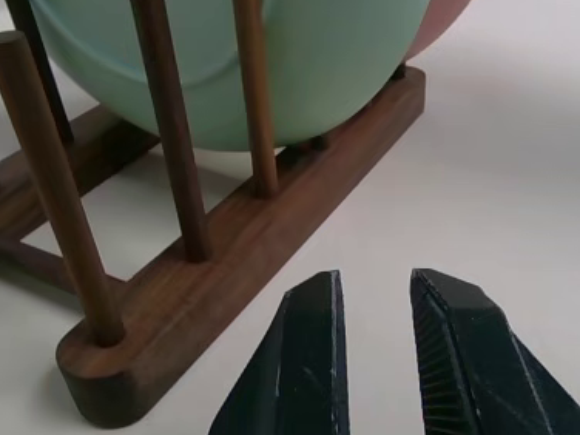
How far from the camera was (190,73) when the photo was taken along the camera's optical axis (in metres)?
0.207

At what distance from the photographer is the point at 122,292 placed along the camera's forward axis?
17.5 centimetres

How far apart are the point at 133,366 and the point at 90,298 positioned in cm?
2.0

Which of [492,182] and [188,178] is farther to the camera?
[492,182]

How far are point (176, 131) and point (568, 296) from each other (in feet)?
0.417

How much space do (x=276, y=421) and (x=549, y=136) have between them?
24.4 centimetres

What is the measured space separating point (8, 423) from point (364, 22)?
14.7 centimetres

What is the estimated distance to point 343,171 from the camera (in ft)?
0.773

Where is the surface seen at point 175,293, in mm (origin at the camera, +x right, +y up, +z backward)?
(-32, -22, -174)

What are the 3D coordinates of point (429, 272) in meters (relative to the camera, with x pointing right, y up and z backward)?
(0.022, -0.009, -0.095)

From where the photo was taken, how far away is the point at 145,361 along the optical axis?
0.517 feet

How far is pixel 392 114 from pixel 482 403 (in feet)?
0.695

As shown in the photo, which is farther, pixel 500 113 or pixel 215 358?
pixel 500 113

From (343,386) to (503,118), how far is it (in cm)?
24.8

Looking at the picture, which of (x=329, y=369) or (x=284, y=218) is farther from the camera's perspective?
(x=284, y=218)

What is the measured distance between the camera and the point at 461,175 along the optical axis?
0.813 ft

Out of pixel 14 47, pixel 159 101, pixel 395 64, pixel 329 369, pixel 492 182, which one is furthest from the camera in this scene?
pixel 492 182

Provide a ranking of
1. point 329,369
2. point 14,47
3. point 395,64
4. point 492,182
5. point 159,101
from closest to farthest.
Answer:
1. point 329,369
2. point 14,47
3. point 159,101
4. point 395,64
5. point 492,182

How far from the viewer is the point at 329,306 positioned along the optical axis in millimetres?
82

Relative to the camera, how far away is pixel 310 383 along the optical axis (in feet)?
0.224

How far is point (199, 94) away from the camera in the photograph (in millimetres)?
210

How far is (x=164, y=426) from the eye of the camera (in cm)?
15.8

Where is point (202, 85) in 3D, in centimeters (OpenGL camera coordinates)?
(-2.9, 4.4, -20.7)
